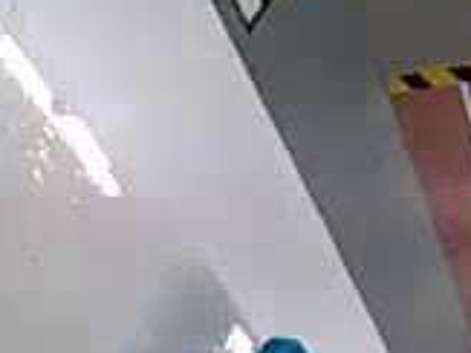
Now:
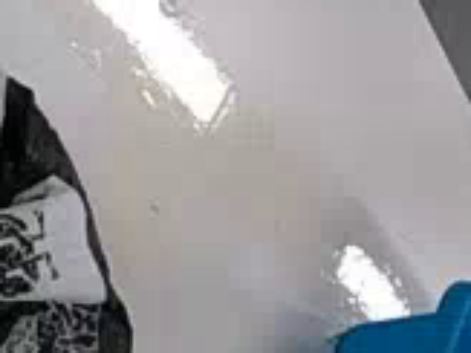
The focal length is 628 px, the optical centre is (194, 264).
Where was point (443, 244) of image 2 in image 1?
[282, 311]
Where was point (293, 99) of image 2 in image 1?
[157, 185]
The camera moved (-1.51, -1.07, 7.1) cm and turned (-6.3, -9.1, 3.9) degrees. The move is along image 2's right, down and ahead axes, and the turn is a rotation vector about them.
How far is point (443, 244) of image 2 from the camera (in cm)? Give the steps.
Same point in image 1: (282, 311)
Lens distortion: small
Corrected for the turn = (282, 311) rotated by (6.3, 9.1, -3.9) degrees = (387, 232)
Parallax in x = 387 − 443 = -56 px
Pixels from centre = 387 − 194 = 193 px
Depth = (focal length × move right − pixels from centre × move ahead) ÷ parallax = (628 × (-1.51) − 193 × 7.1) ÷ (-56) = (-948.28 − 1370.3) ÷ (-56) = -2318.58 ÷ (-56) = 41.4 cm
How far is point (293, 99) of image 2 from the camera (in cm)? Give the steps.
Same point in image 1: (157, 185)
Lens distortion: small
Corrected for the turn = (157, 185) rotated by (6.3, 9.1, -3.9) degrees = (249, 113)
Parallax in x = 249 − 293 = -44 px
Pixels from centre = 249 − 194 = 55 px
Depth = (focal length × move right − pixels from centre × move ahead) ÷ parallax = (628 × (-1.51) − 55 × 7.1) ÷ (-44) = (-948.28 − 390.5) ÷ (-44) = -1338.78 ÷ (-44) = 30.4 cm
